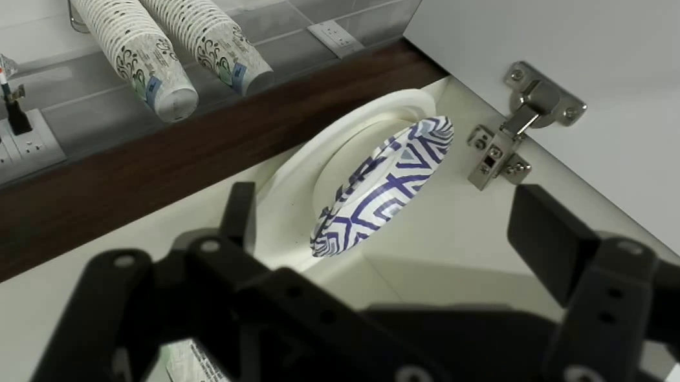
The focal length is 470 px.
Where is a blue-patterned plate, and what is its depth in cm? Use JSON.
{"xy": [354, 222], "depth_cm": 43.0}
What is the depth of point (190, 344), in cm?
33.7
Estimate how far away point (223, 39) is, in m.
0.726
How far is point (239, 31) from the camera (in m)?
0.748
